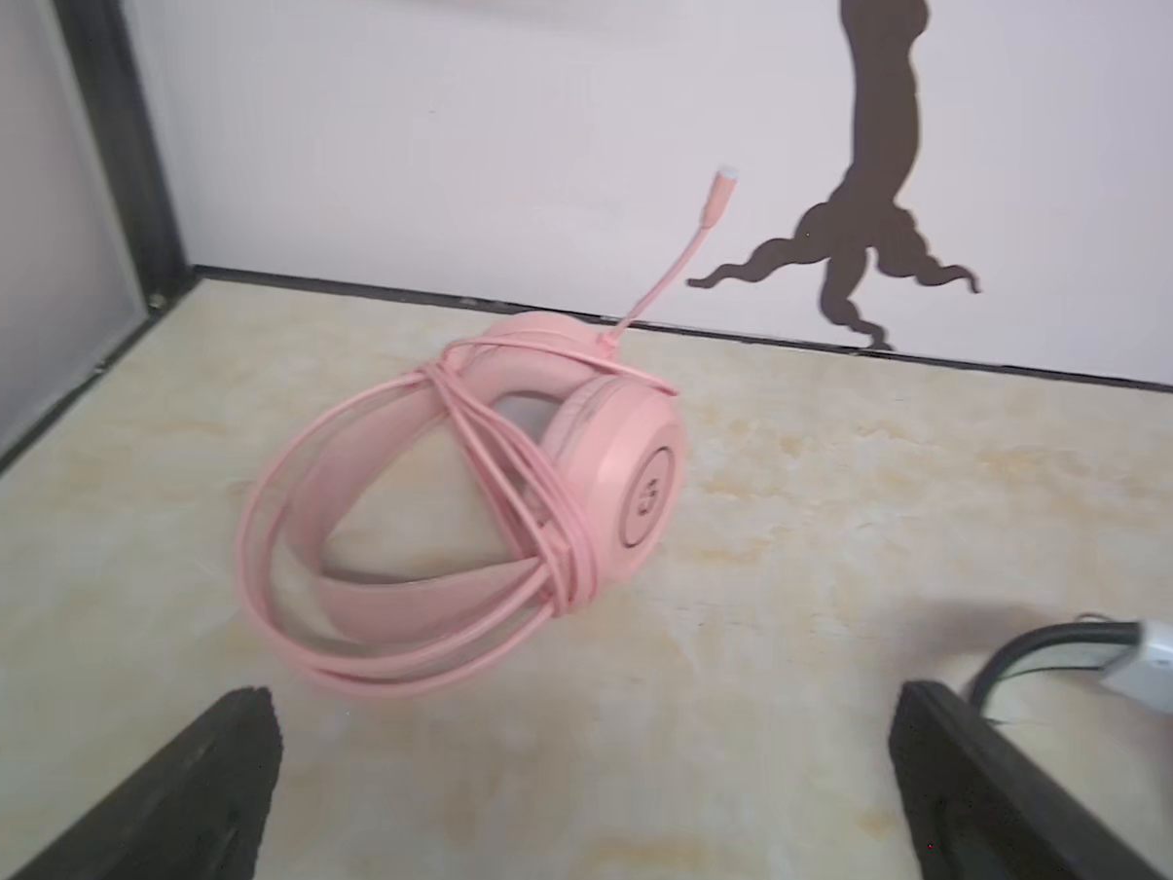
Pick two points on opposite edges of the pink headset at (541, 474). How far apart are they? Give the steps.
Actual span ≈ 15.1 cm
Edge pixels: (459, 340), (609, 584)
Apparent span = sqrt((609 - 459)^2 + (584 - 340)^2) = 286 px
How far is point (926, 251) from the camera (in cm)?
56.0
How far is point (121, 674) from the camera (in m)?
0.29
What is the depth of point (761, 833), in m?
0.27
